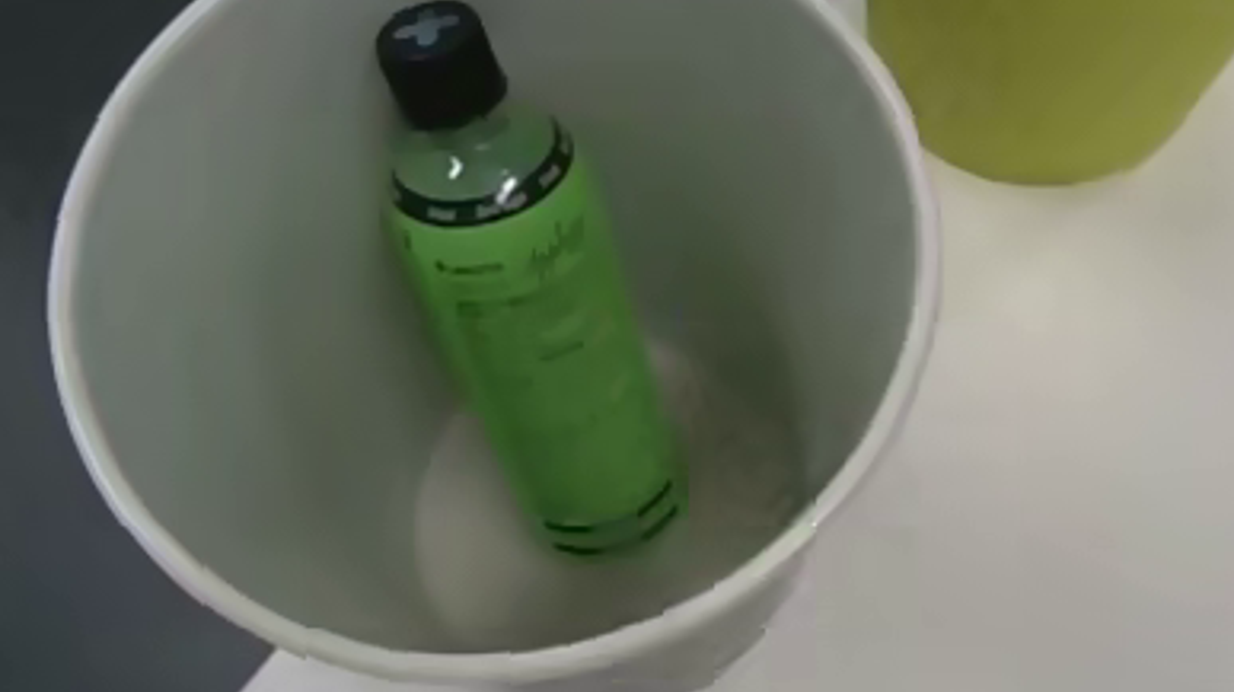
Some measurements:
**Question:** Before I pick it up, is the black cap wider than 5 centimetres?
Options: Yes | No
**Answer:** No

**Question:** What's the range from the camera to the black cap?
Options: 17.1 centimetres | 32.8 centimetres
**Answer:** 32.8 centimetres

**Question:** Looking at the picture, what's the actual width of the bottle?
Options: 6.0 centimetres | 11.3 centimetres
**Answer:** 6.0 centimetres

